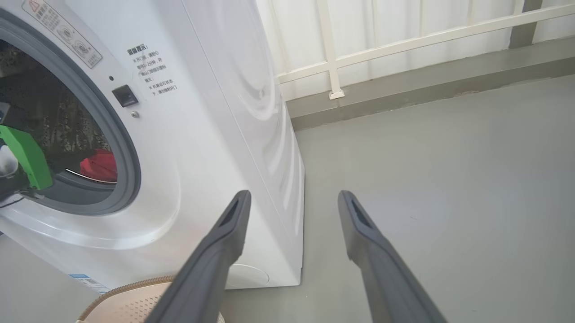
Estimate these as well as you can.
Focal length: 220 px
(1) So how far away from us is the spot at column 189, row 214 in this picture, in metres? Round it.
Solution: around 0.32 metres
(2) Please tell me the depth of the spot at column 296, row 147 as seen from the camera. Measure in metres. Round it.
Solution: around 0.66 metres
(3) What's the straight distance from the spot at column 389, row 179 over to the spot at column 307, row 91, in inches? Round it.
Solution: around 23 inches
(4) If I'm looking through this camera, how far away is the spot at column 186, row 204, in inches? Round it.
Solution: around 12 inches
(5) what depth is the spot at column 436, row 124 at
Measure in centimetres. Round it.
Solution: around 74 centimetres
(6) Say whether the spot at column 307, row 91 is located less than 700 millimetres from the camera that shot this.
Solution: no
